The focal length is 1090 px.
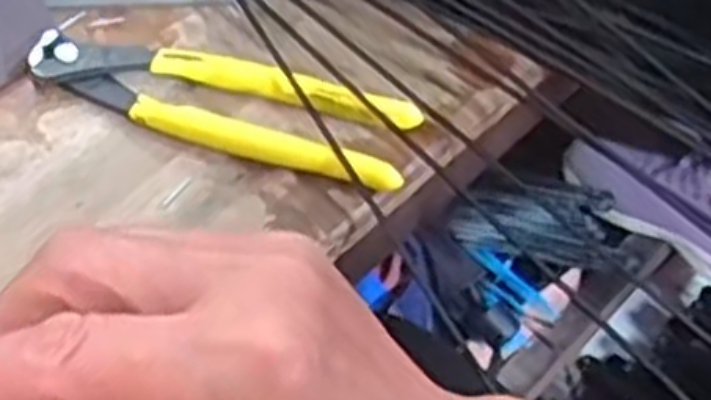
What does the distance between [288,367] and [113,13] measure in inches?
12.83

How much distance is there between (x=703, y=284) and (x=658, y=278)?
47 mm

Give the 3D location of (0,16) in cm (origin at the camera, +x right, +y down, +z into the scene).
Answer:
(-15.9, -8.2, 47.1)

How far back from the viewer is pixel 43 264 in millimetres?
231

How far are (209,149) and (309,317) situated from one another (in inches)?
9.20

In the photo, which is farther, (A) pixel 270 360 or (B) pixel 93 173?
(B) pixel 93 173

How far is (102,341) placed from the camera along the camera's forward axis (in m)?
0.219

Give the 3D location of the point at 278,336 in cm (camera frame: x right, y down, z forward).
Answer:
(-1.6, 2.7, 22.0)

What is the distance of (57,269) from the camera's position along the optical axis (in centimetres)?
23.0

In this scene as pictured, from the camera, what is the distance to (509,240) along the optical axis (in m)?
1.056

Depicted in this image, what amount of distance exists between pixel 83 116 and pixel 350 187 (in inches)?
4.72

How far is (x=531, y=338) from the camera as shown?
104.1 cm

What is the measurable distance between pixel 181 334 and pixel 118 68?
270 millimetres

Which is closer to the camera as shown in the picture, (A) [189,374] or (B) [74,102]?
(A) [189,374]

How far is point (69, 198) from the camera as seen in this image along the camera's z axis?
42.9 centimetres

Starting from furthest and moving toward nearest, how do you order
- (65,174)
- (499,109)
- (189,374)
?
(499,109) → (65,174) → (189,374)

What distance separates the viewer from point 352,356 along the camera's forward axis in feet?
0.789

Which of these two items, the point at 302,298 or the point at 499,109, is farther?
the point at 499,109

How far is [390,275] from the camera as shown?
2.917 ft

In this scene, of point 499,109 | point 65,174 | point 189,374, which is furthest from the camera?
point 499,109

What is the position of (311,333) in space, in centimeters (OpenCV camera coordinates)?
(-0.9, 2.7, 22.6)

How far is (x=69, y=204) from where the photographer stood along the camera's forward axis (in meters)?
0.427

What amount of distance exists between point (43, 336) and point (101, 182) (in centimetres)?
22.1
